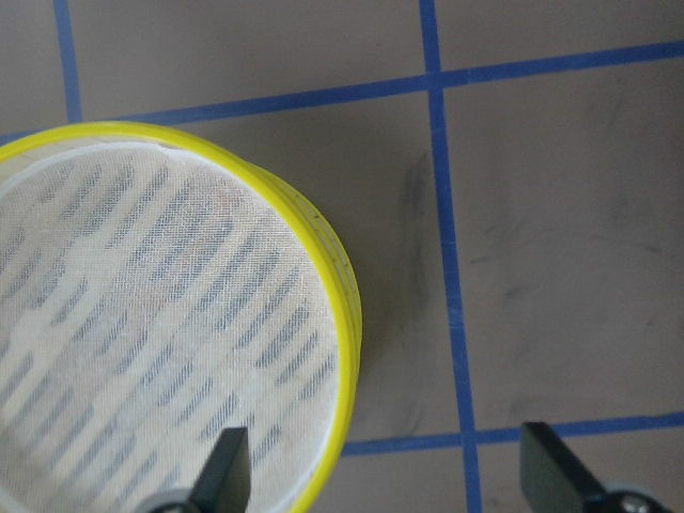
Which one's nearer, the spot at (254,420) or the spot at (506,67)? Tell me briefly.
The spot at (254,420), it seems.
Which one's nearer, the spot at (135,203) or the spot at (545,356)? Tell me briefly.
The spot at (135,203), it seems.
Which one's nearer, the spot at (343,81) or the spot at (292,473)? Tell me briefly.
The spot at (292,473), it seems.
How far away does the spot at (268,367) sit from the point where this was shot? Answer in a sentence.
The spot at (268,367) sits about 24.6 centimetres away.
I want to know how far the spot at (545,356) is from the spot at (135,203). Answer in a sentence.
I get 26.5 centimetres.
